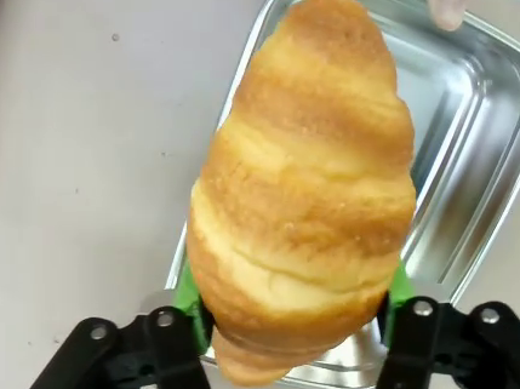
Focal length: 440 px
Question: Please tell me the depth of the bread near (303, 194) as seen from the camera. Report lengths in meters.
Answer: Looking through the camera, the bread near (303, 194) is about 0.095 meters away.

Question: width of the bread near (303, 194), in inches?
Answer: The bread near (303, 194) is roughly 2.1 inches across.

